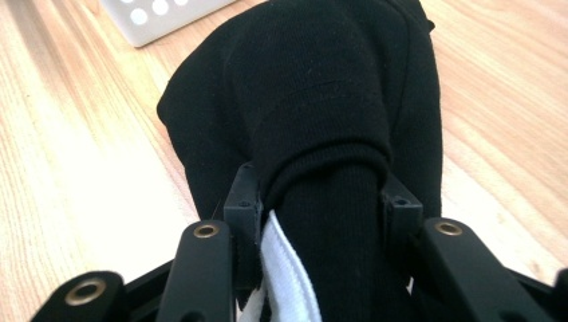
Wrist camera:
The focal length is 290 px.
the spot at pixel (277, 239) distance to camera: 7 cm
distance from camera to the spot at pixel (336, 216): 7 cm
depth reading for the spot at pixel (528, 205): 14 cm
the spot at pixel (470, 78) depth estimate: 18 cm
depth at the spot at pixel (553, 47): 19 cm
